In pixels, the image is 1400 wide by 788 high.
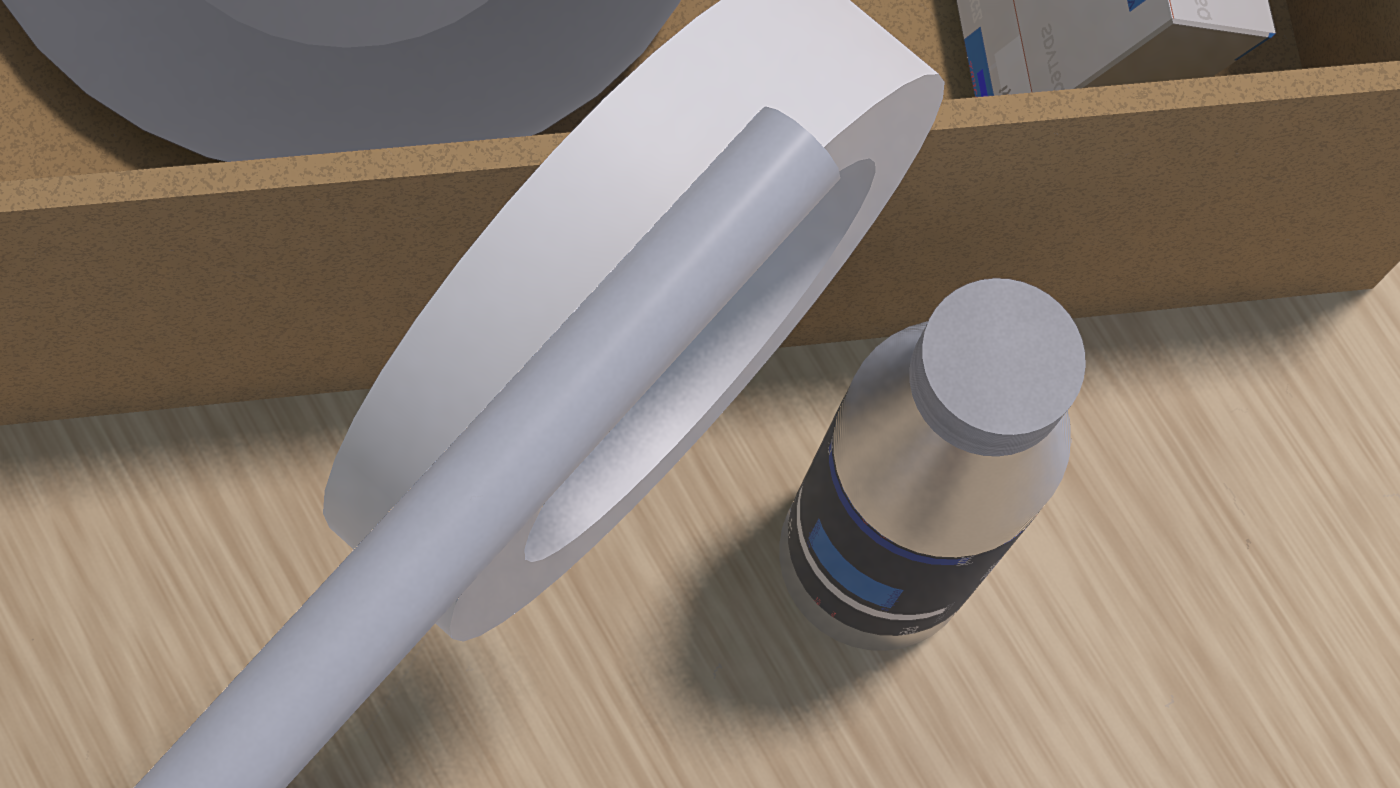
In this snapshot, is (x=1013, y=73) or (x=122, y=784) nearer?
(x=122, y=784)

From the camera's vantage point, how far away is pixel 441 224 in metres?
0.501

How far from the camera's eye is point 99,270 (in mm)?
499

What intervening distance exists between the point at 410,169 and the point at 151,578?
14.1cm

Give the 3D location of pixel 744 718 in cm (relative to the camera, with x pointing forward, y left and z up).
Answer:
(57.2, -1.0, -7.3)

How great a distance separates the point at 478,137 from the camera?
0.591m

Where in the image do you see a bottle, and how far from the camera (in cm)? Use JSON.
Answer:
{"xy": [934, 465], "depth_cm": 47.6}

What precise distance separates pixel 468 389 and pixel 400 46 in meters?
0.303

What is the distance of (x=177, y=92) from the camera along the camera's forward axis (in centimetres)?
58.9

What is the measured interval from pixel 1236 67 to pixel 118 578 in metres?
0.299

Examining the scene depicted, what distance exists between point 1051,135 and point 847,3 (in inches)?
6.14

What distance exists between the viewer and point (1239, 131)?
0.514 meters

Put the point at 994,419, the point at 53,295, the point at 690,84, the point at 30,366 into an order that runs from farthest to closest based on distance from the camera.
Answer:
the point at 30,366, the point at 53,295, the point at 994,419, the point at 690,84

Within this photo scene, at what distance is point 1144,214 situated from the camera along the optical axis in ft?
1.810

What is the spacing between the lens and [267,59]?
0.601m

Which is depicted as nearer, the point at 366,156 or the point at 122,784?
the point at 366,156

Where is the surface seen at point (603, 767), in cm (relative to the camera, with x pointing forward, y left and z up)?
(56.6, 2.1, -8.3)

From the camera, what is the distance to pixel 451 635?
35.6 cm
